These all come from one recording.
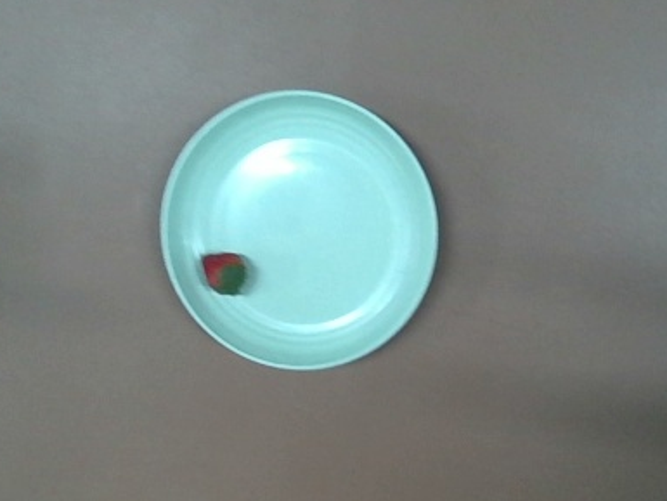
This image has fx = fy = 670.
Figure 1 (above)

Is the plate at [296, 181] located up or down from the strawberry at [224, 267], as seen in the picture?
Up.
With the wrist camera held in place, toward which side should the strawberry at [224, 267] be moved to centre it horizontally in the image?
Right.
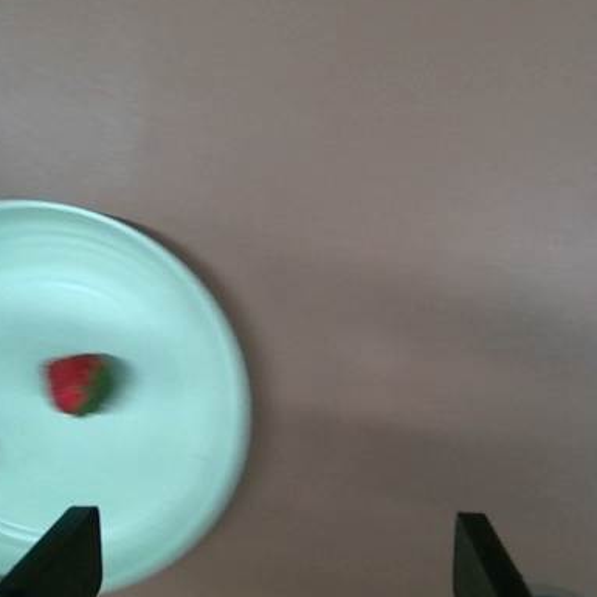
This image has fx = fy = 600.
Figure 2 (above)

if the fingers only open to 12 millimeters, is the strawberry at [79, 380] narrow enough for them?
Nope.
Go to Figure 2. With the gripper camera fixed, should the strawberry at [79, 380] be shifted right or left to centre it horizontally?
Right.
